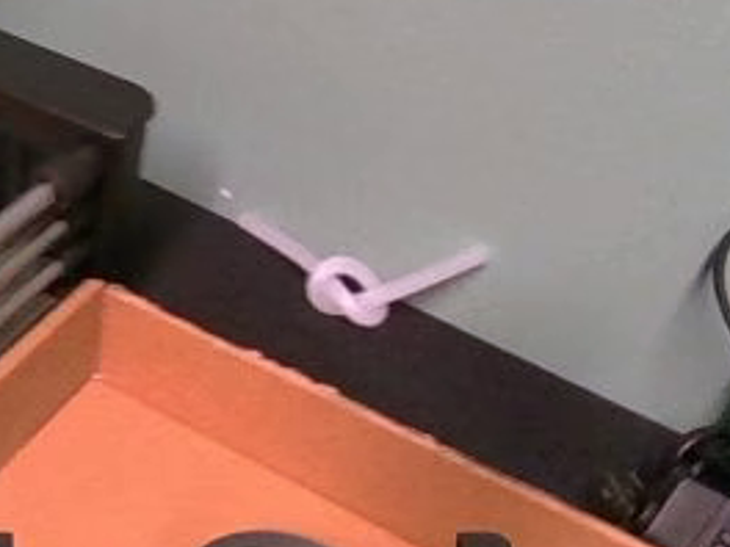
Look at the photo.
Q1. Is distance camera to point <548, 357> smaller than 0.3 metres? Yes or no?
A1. no

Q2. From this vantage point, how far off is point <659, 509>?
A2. Point <659, 509> sits about 0.327 metres away.

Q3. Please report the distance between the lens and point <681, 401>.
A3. Around 0.404 metres.

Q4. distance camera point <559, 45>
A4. 0.356 metres.

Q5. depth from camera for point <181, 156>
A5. Point <181, 156> sits about 0.449 metres away.

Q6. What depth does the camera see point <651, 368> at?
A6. The camera is 0.402 metres from point <651, 368>.

